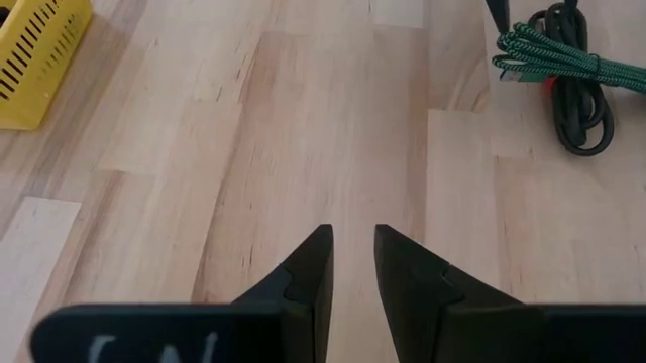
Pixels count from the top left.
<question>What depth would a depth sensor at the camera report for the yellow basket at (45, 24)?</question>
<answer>Roughly 9.2 inches.</answer>
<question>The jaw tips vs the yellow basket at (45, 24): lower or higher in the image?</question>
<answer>Lower.</answer>
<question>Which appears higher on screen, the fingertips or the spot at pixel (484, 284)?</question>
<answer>The fingertips.</answer>
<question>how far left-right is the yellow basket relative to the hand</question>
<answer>Left by 8.4 inches.</answer>
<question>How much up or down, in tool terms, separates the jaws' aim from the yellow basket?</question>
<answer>Up by 3.3 inches.</answer>
